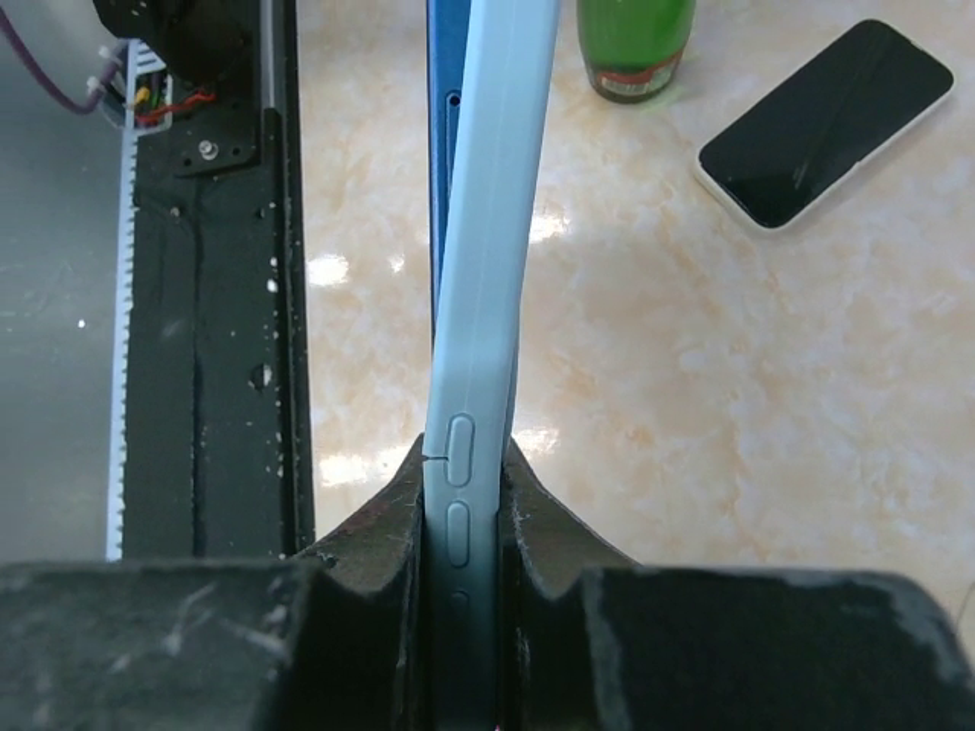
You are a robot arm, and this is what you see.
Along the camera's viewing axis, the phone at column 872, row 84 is 36 centimeters out.
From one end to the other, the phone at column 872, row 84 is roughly 15 centimeters.
